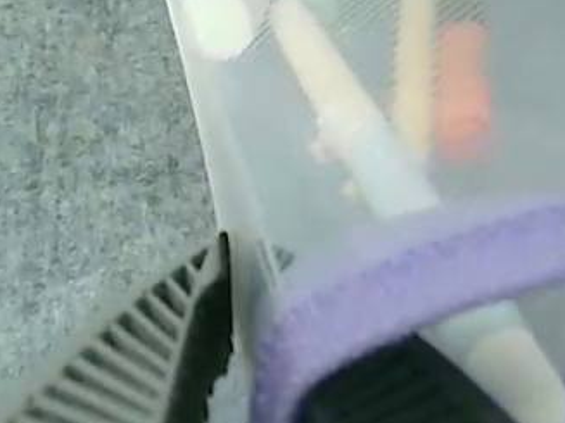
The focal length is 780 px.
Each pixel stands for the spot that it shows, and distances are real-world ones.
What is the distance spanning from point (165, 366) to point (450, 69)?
152mm

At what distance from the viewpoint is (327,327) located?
3.87 inches

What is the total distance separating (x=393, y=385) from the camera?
3.86 inches

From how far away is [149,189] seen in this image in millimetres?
272

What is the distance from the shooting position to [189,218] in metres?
0.273

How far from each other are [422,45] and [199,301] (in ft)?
0.456

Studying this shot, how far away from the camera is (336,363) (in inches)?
3.84

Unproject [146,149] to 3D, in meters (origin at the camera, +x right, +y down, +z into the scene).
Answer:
(-0.047, -0.022, 0.271)

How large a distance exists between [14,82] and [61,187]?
0.130ft

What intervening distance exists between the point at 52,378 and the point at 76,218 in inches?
7.08

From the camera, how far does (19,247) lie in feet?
0.895

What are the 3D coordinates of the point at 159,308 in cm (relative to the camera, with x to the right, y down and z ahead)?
(-1.7, 1.4, 11.3)

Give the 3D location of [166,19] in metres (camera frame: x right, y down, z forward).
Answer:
(-0.040, -0.067, 0.267)

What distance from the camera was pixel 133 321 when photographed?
0.364 ft

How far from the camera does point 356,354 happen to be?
98mm

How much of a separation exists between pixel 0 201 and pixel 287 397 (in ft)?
0.655

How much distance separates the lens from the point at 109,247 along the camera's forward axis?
0.274 metres

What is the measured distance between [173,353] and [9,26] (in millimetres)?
197
